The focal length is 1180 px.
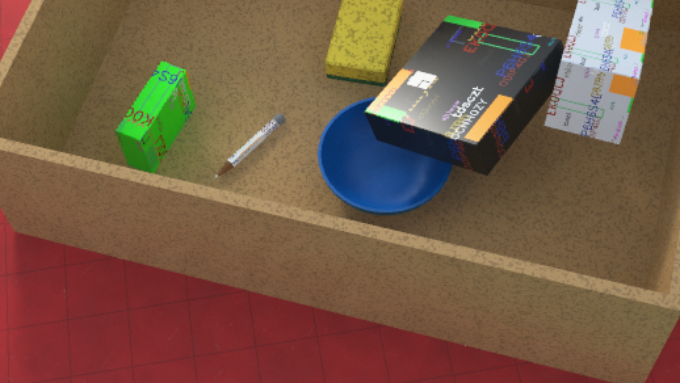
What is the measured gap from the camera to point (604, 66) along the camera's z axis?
984 mm

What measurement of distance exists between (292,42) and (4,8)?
322mm

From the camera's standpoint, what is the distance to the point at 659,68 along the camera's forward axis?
1.201 meters

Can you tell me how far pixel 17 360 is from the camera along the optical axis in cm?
107.4

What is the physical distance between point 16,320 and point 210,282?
18.4cm

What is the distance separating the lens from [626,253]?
110.2 cm

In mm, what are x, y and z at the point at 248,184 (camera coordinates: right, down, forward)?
(-89, -7, 1152)

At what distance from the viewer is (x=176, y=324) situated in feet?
3.564

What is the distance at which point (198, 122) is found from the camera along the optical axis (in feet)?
3.903

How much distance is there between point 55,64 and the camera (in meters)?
1.118

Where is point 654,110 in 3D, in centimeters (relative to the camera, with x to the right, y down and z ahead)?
(30.9, -8.0, 117.7)

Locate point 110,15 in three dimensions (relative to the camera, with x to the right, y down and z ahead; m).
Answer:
(-0.239, -0.184, 1.223)

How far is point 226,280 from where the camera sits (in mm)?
1093

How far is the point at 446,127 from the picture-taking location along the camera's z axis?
1.047 m
